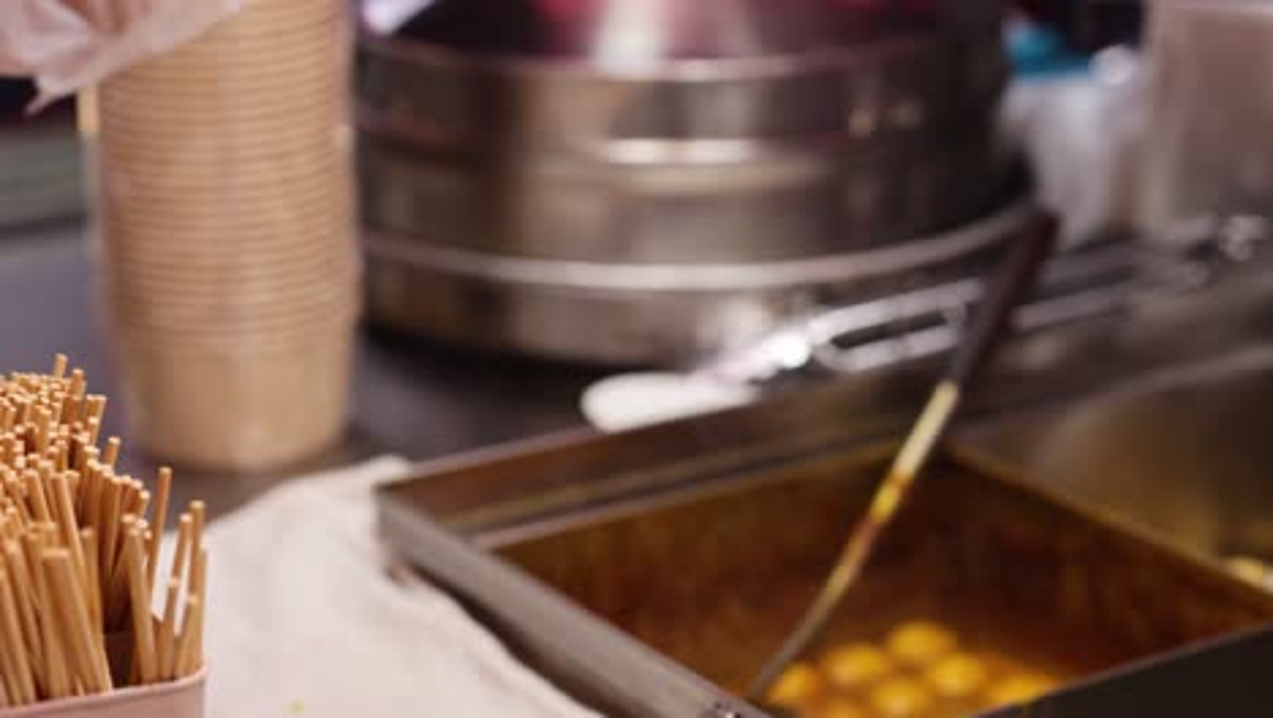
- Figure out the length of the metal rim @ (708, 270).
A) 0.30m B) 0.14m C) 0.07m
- A
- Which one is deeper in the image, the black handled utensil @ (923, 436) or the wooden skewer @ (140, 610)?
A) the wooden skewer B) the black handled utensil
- B
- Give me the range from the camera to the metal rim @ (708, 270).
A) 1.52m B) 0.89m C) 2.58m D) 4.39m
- A
